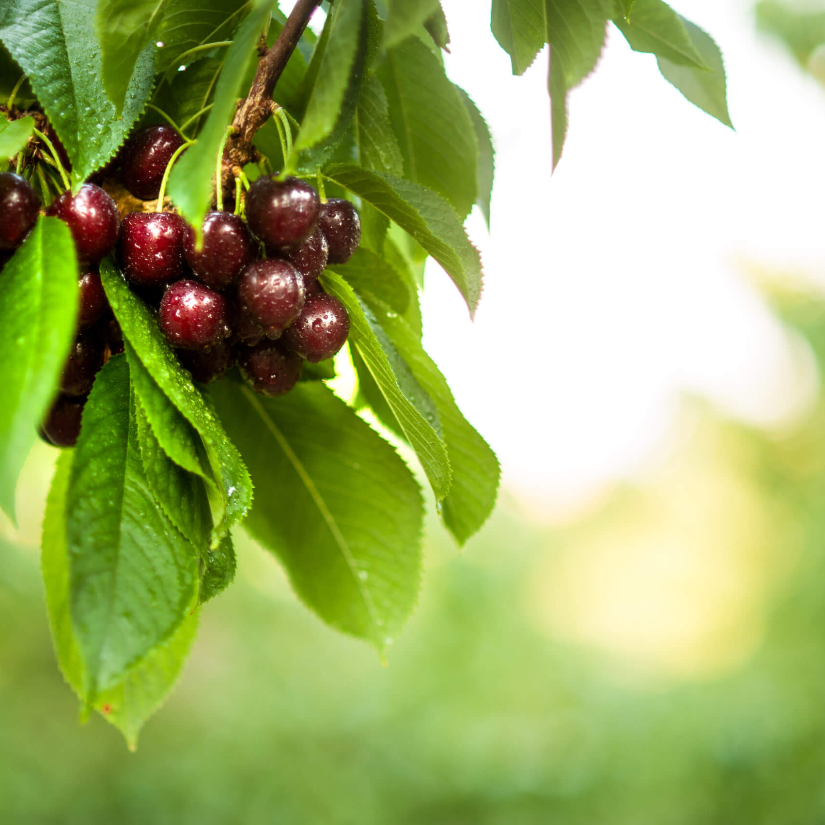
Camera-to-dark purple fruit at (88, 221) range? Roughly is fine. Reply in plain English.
It's about 32 centimeters away.
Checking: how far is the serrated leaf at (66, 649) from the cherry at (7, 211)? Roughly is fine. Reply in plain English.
My estimate is 15 centimeters.
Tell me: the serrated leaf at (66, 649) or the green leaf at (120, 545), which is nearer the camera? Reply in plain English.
The green leaf is closer to the camera.
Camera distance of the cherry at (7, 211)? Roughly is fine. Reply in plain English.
About 30 centimeters from the camera.
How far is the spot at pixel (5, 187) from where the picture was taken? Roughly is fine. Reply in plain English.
30 centimeters, roughly.
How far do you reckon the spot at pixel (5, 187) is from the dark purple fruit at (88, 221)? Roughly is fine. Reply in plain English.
That's roughly 3 centimeters.
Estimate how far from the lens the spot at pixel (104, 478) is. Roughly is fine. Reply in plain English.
Roughly 30 centimeters.
